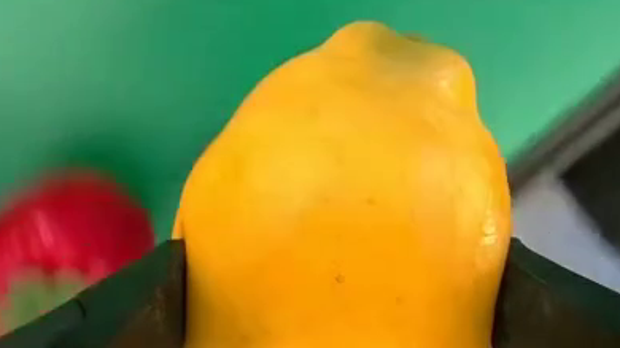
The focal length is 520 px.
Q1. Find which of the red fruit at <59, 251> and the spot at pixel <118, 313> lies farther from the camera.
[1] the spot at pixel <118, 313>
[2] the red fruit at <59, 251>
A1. [2] the red fruit at <59, 251>

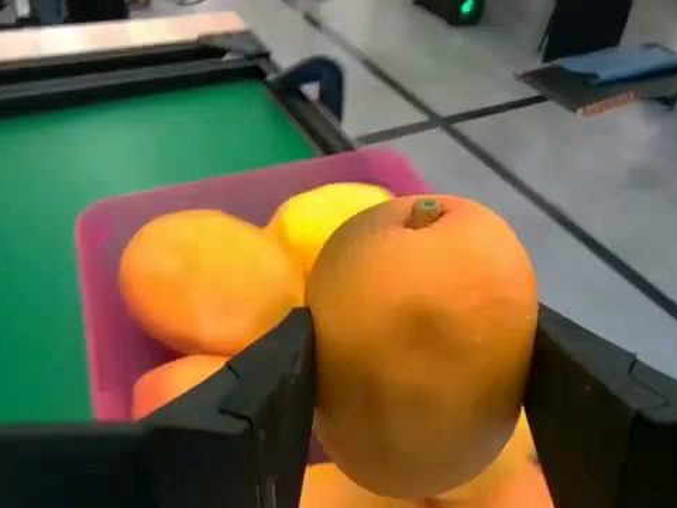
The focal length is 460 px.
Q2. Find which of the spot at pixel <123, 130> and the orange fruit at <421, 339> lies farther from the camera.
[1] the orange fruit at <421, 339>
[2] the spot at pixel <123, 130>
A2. [2] the spot at pixel <123, 130>

